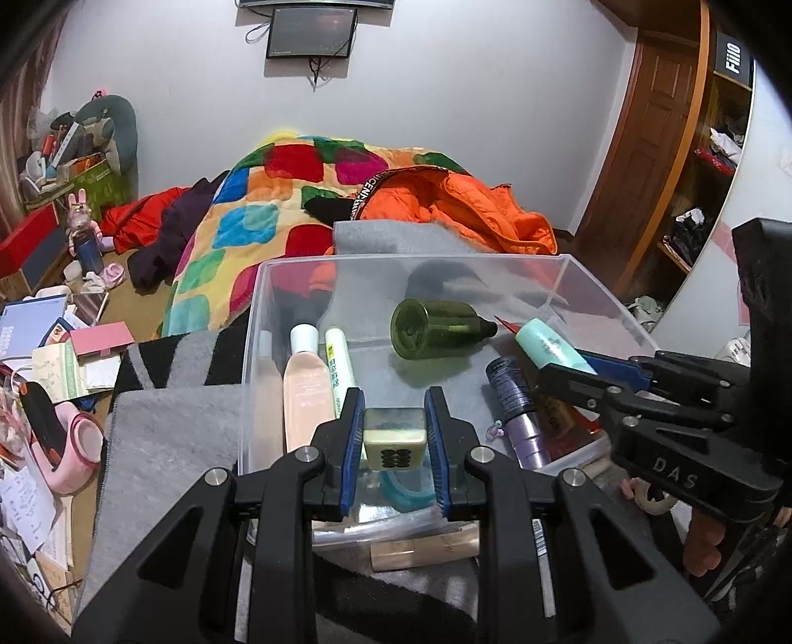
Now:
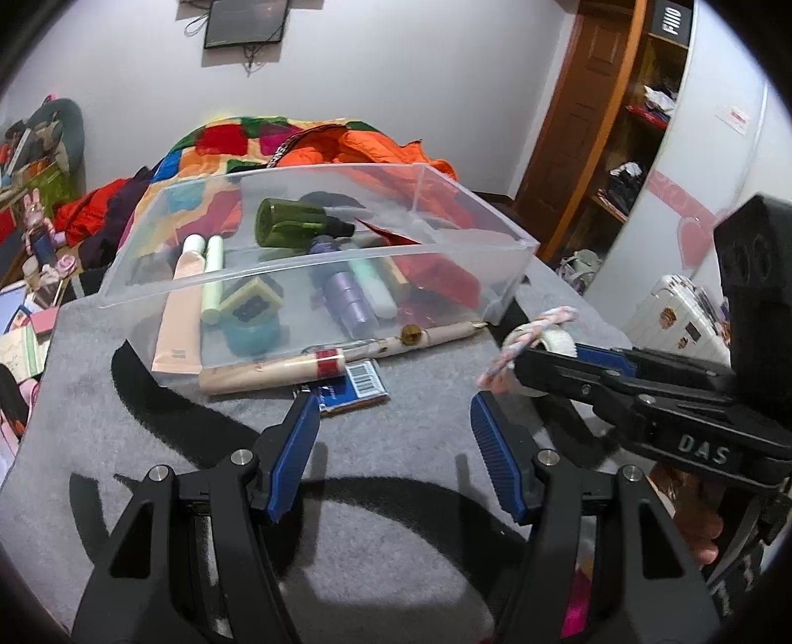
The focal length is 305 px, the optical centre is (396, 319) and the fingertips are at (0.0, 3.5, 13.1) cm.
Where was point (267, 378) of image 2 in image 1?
[453, 555]
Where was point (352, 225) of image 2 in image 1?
[495, 325]
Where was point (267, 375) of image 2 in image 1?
[454, 553]
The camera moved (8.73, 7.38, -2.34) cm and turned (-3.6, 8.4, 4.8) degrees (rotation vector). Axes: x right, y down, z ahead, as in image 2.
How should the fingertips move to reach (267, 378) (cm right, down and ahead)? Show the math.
In image 1: (453, 555)
Lens distortion: too large to triangulate
Depth ≈ 14.7 cm
Right of the camera ≈ -6.7 cm
Down from the camera ≈ 3.0 cm
From the fingertips = (right, down, depth) - fingertips = (-6.7, 3.0, 14.7) - (0.0, 3.5, 13.1) = (-6.7, -0.5, 1.6) cm
Would closing now pinch that exact spot? no
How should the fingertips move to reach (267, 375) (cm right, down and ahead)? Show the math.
In image 1: (454, 553)
Lens distortion: too large to triangulate
Depth ≈ 14.7 cm
Right of the camera ≈ -6.7 cm
Down from the camera ≈ 2.9 cm
From the fingertips = (right, down, depth) - fingertips = (-6.7, 2.9, 14.7) - (0.0, 3.5, 13.1) = (-6.7, -0.6, 1.6) cm
Would closing now pinch that exact spot? no
